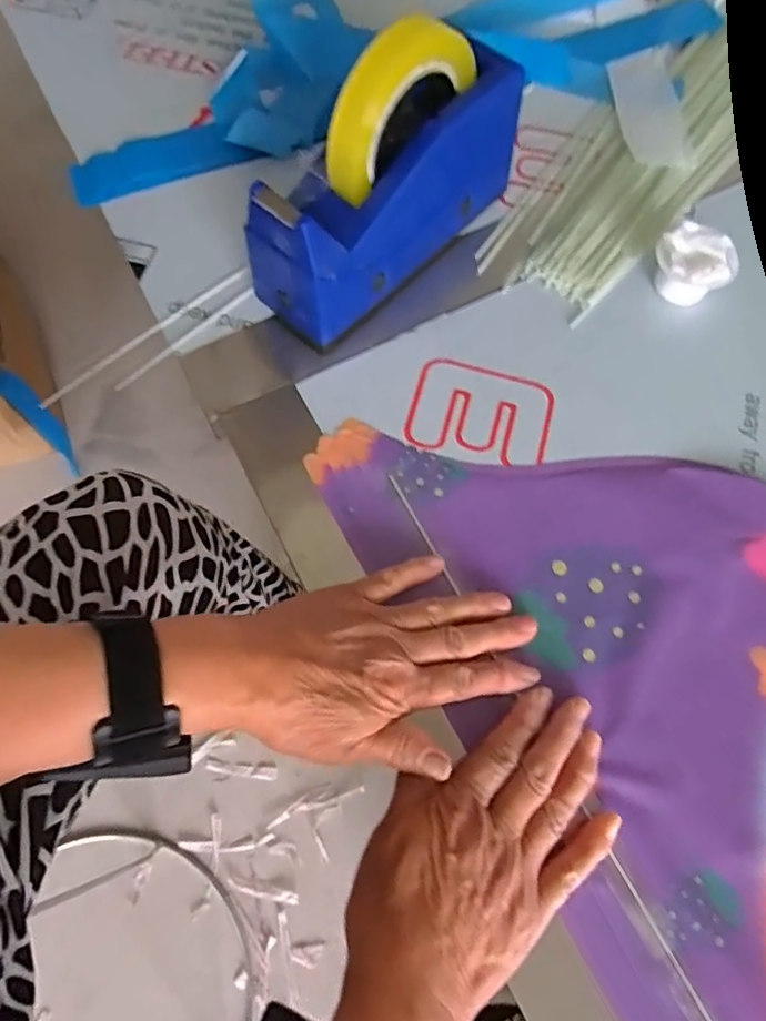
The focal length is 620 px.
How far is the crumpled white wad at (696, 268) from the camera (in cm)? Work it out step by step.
Edges: (689, 219), (689, 306)
Physical size ≈ 6.1 cm
Size in the image = 306 - 219 = 87 px
Distance from the camera = focal length × physical size / size in the image = 620 × 6.1 / 87 = 43.5 cm
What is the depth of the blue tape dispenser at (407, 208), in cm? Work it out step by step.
Edges: (257, 295), (524, 76)
Physical size ≈ 22.4 cm
Size in the image = √((524 - 257)² + (295 - 76)²) = 345 px
Distance from the camera = focal length × physical size / size in the image = 620 × 22.4 / 345 = 40.3 cm
